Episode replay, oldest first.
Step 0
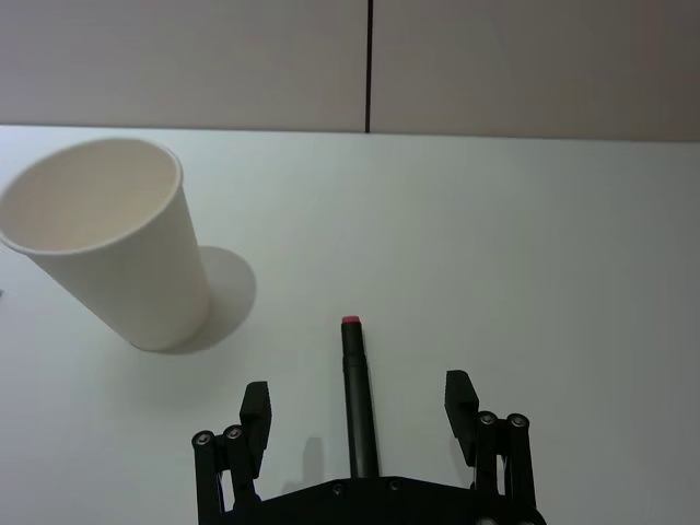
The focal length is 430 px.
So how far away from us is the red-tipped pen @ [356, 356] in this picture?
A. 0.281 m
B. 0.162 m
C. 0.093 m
A
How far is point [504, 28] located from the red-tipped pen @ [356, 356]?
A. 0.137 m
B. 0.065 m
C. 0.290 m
C
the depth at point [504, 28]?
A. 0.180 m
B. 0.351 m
B
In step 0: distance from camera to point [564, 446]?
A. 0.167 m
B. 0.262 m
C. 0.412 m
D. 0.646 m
B
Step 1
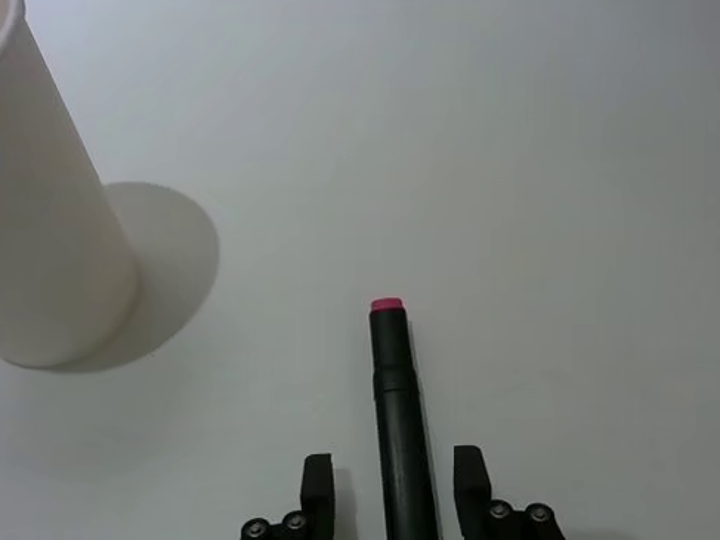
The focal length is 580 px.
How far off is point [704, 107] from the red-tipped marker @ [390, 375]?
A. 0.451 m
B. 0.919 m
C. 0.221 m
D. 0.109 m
C
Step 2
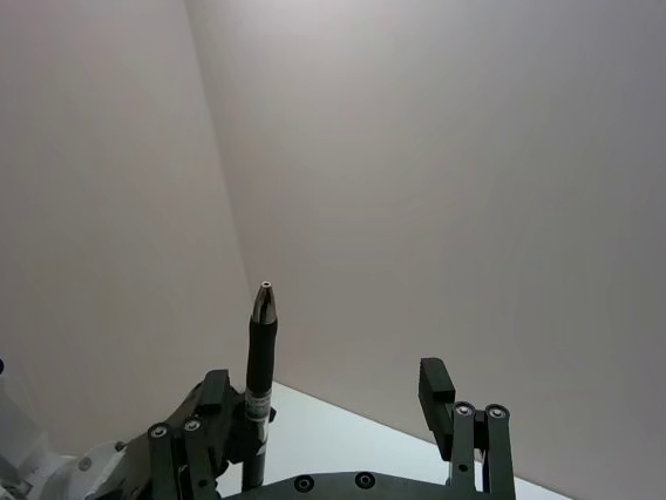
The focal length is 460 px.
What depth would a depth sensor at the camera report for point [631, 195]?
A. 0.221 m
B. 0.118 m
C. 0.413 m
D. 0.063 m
C
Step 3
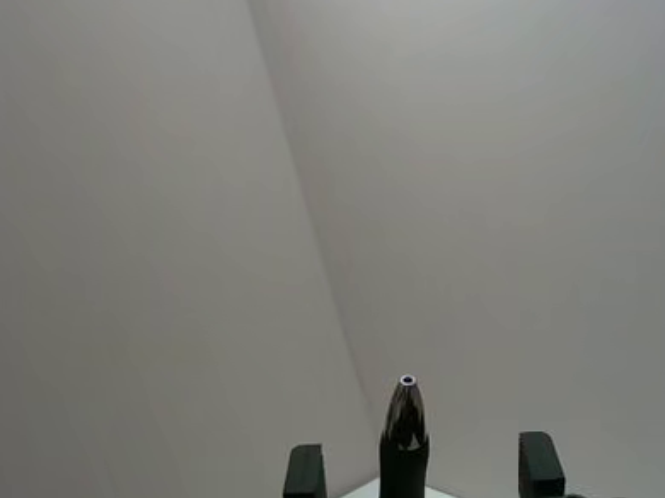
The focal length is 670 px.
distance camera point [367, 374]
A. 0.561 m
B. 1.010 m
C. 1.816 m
B
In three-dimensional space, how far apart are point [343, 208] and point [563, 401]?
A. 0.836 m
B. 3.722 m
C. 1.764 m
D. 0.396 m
D
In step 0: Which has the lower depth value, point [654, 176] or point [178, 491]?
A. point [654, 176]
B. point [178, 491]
B
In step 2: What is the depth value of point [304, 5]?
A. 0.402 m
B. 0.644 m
B
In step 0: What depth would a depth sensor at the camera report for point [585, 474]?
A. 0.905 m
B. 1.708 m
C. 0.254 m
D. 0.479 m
C
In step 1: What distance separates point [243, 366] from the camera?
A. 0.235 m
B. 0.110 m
A
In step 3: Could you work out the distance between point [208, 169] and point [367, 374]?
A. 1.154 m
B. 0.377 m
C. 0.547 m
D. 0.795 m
B
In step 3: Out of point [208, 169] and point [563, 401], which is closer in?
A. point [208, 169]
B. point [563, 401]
B
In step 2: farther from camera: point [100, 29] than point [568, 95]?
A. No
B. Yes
B
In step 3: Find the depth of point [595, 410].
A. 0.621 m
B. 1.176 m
A
